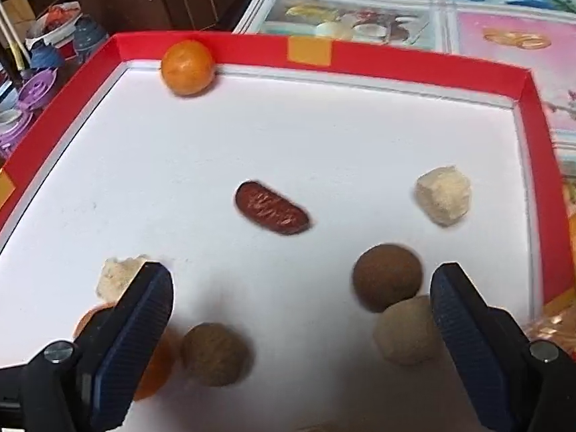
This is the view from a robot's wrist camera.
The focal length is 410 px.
The red date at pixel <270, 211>, as compared with the red-rimmed white tray at pixel <125, 168>, is found further to the right in the image.
The move from the orange fruit at pixel <189, 65> to the red-rimmed white tray at pixel <125, 168> in camera left/right, up/down and forward/back is 2.9 cm to the left, 5.6 cm down and 1.9 cm back.
Vertical direction of the orange fruit at pixel <189, 65> from the red date in the frame: up
